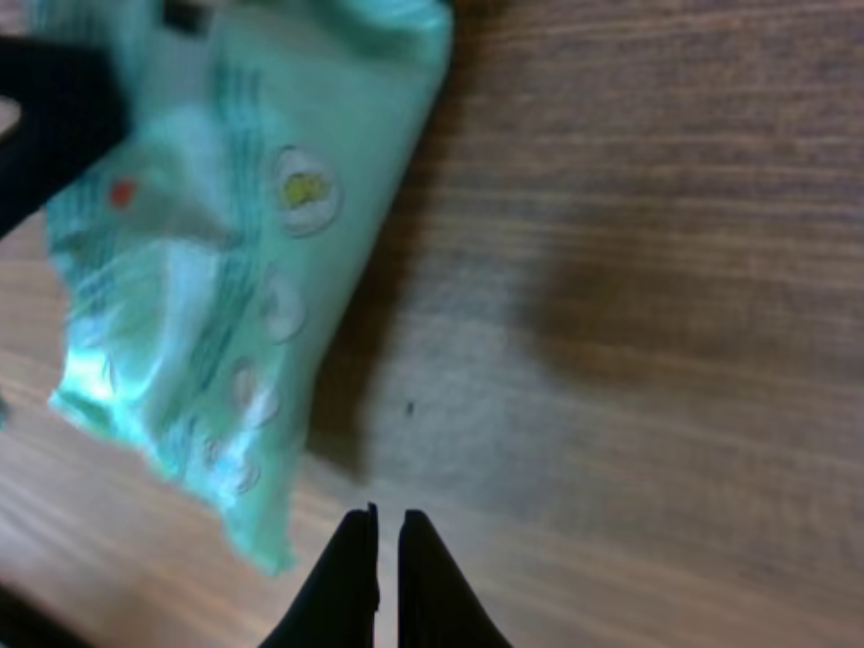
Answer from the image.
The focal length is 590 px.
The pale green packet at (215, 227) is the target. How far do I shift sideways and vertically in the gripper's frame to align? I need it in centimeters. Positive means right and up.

(-2.8, 4.5)

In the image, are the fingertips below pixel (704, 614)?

no

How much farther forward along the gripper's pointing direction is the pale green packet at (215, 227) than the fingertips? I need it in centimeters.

2.2

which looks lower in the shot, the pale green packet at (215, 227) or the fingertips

the fingertips

